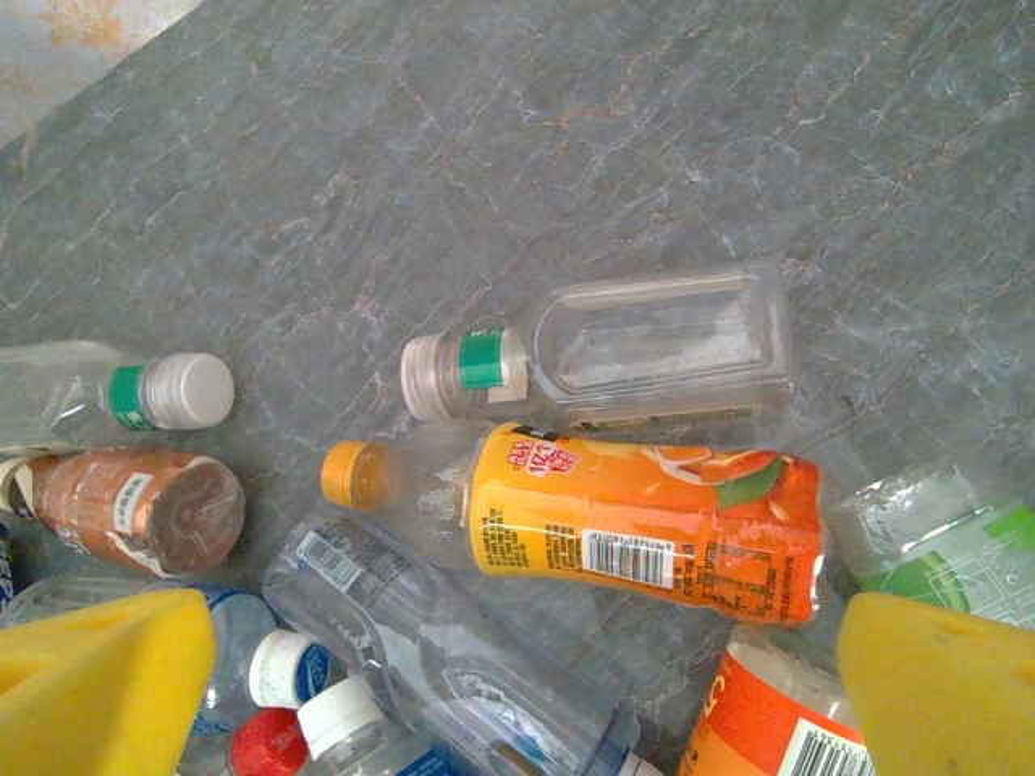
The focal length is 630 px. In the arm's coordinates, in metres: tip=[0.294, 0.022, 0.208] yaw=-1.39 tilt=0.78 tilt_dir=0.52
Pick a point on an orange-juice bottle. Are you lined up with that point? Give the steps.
Orange-juice bottle: at (702, 526)
Going straight down, the gripper lands at: (653, 583)
Offset right in the image ~ 0.019 m
Offset up in the image ~ 0.019 m
Image right, in the arm's axes = (cos(yaw), sin(yaw)) = (cos(-1.39), sin(-1.39)) = (0.180, -0.984)
Image up, in the arm's axes = (-sin(yaw), cos(yaw)) = (0.984, 0.180)
Move = offset right * image right + offset up * image up = 0.019 * (0.180, -0.984) + 0.019 * (0.984, 0.180) = (0.022, -0.015) m
Goal = tip + move = (0.294, 0.022) + (0.022, -0.015) = (0.316, 0.007) m
Length of the move = sqrt(0.022**2 + (-0.015)**2) = 0.027 m
Lined up (within 0.02 m)? 0.027 >= 0.02, so no
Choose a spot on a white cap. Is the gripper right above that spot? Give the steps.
White cap: at (346, 707)
Going straight down, the gripper lands at: (653, 583)
Offset right in the image ~ -0.128 m
Offset up in the image ~ -0.050 m
Image right, in the arm's axes = (cos(yaw), sin(yaw)) = (cos(-1.39), sin(-1.39)) = (0.180, -0.984)
Image up, in the arm's axes = (-sin(yaw), cos(yaw)) = (0.984, 0.180)
Move = offset right * image right + offset up * image up = -0.128 * (0.180, -0.984) + (-0.050) * (0.984, 0.180) = (-0.072, 0.117) m
Goal = tip + move = (0.294, 0.022) + (-0.072, 0.117) = (0.222, 0.139) m
Length of the move = sqrt((-0.072)**2 + 0.117**2) = 0.137 m
Lined up (within 0.02 m)? 0.137 >= 0.02, so no
